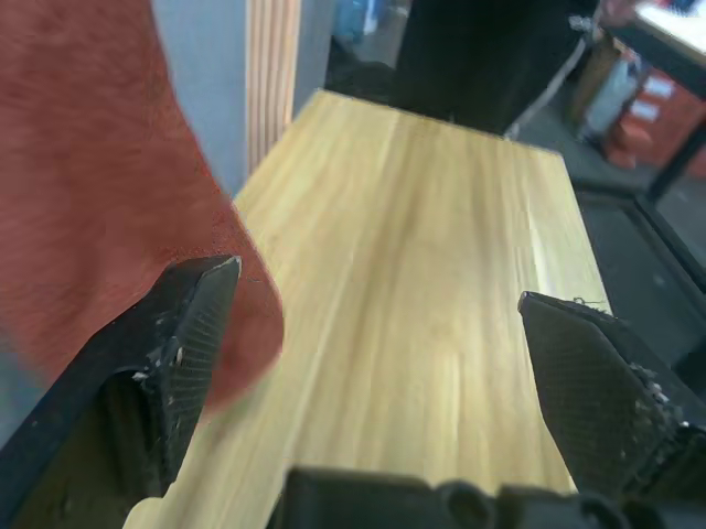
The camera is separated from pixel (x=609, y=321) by 3 in.
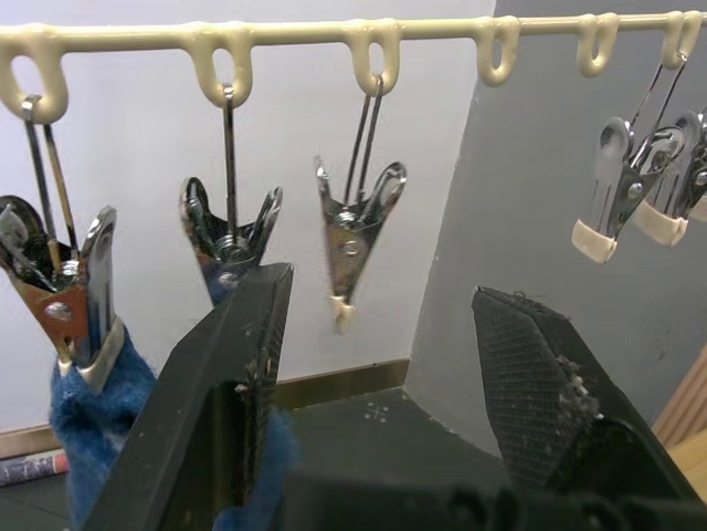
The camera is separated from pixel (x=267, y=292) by 3 in.
